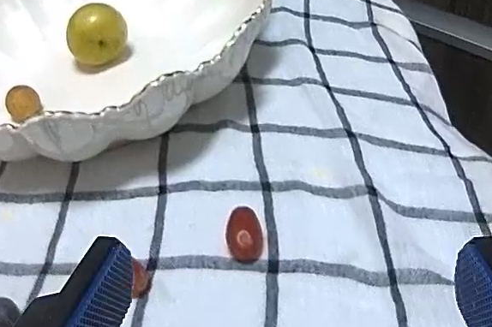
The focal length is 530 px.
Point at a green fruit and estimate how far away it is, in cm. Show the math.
Pixel: (98, 35)
Edge pixels: (96, 3), (96, 67)
Size in pixels = 67 - 3 = 64 px
Actual size ≈ 4.8 cm
Depth = focal length · actual size / size in pixels = 530 · 4.8 / 64 = 39.8 cm
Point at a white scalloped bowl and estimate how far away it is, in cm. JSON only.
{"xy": [193, 4], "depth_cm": 44.1}
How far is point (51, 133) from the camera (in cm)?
25.3
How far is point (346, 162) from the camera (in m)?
0.299
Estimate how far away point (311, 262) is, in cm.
24.8
